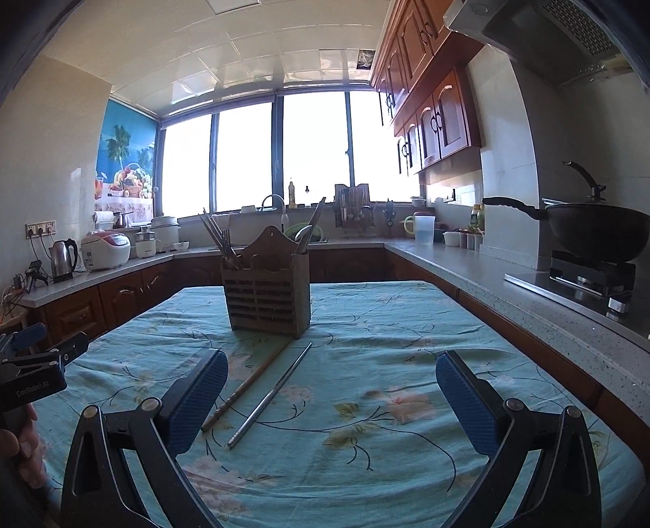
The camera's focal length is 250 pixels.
Q1. Please determine how far apart the surface at <163, 135> and the surface at <362, 417> are.
A) 2.986 m
B) 1.954 m
A1. A) 2.986 m

Q2. depth from camera for the surface at <293, 402>
A) 0.364 m
B) 0.245 m
A2. B) 0.245 m

Q3. Under 0.19 m from the camera, the surface at <520, 305>?
A) No
B) Yes
A3. A) No

Q4. The surface at <163, 135>: how much farther than the surface at <289, 465>?
A) 0.813 m
B) 1.738 m
C) 0.380 m
D) 0.178 m
A4. B) 1.738 m

Q5. Tell me the distance between the camera and the surface at <332, 163>.
A) 1.140 m
B) 2.045 m
A5. B) 2.045 m

